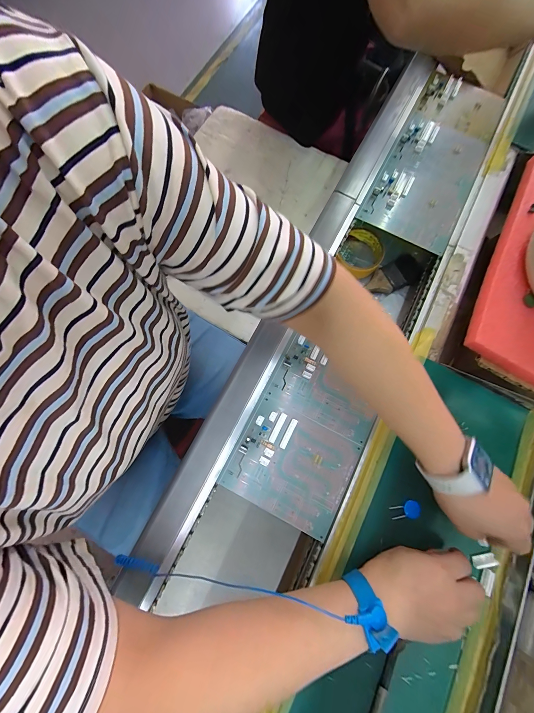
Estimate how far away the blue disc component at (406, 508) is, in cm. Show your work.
Opposite edges: (388, 509), (421, 509)
Physical size ≈ 3.9 cm
Size in the image = 421 - 388 = 33 px
Focal length ≈ 280 px
Distance from the camera = focal length × physical size / size in the image = 280 × 3.9 / 33 = 33.1 cm
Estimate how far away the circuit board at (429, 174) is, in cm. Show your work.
Opposite edges: (466, 83), (398, 237)
Physical size ≈ 28.2 cm
Size in the image = √((466 - 398)² + (237 - 83)²) = 168 px
Distance from the camera = focal length × physical size / size in the image = 280 × 28.2 / 168 = 47.0 cm
